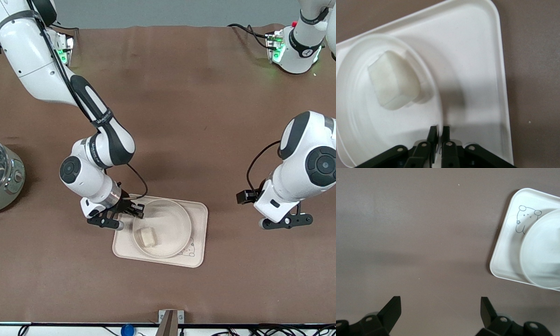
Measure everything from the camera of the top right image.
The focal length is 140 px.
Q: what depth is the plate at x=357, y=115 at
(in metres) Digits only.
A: 0.227
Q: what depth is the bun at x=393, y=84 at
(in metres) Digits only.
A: 0.151
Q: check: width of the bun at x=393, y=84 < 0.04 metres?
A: No.
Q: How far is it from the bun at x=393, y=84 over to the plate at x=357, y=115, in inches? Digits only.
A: 5.1
